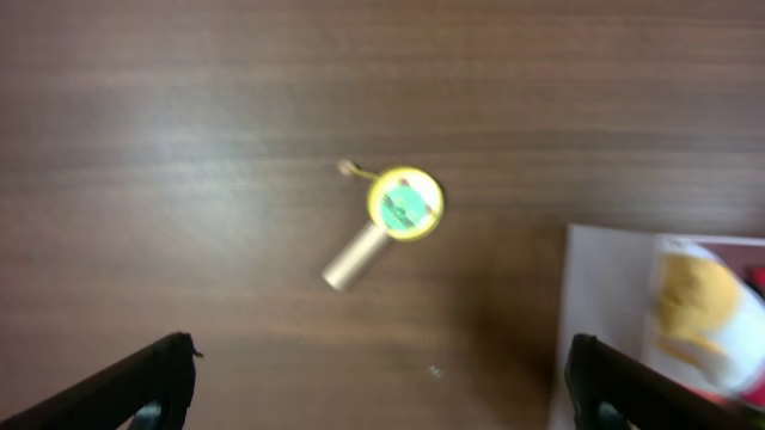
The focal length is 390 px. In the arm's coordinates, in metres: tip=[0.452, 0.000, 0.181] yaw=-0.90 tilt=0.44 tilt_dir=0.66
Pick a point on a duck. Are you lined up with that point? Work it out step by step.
Duck: pixel (693, 303)
Going straight down, the gripper lands at: (381, 258)
Offset right in the picture ≈ 0.155 m
Offset up in the picture ≈ -0.008 m
Picture right, in the arm's axes = (cos(yaw), sin(yaw)) = (cos(-0.90), sin(-0.90)) = (0.622, -0.783)
Picture up, in the arm's axes = (-sin(yaw), cos(yaw)) = (0.783, 0.622)
Move = offset right * picture right + offset up * picture up = 0.155 * (0.622, -0.783) + (-0.008) * (0.783, 0.622) = (0.090, -0.126) m
Target = tip + move = (0.452, 0.000) + (0.090, -0.126) = (0.542, -0.126) m
Length of the move = sqrt(0.090^2 + (-0.126)^2) = 0.155 m
Lined up (within 0.02 m)? 0.155 >= 0.02, so no
